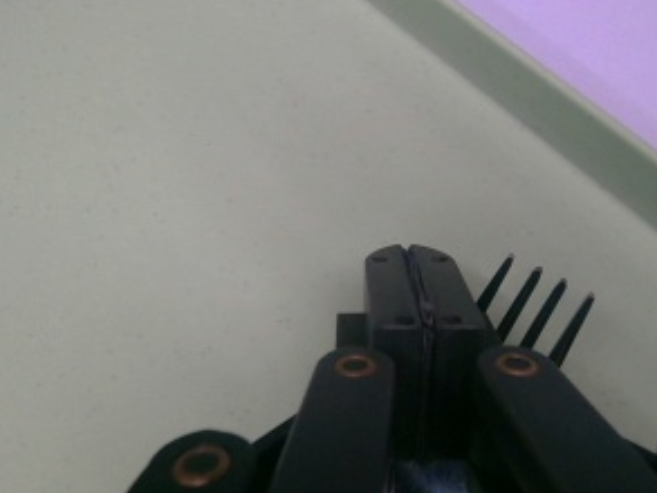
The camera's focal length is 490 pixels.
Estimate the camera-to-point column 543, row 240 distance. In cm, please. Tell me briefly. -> Depth: 11.4 cm.
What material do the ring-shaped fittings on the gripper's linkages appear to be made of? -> Copper-coloured metal
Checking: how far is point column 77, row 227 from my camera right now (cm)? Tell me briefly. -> About 13.4 cm from the camera.
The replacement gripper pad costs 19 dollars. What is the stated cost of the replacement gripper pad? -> 19 dollars
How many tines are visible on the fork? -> Four
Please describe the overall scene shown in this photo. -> A black robotic gripper with its jaws closed extends from the bottom of the view over a plain, pale grey surface. The dark tines of a fork protrude from behind the gripper on its right side. A raised edge runs diagonally across the upper right, with a light purple area beyond it.
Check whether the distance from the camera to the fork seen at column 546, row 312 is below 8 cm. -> no
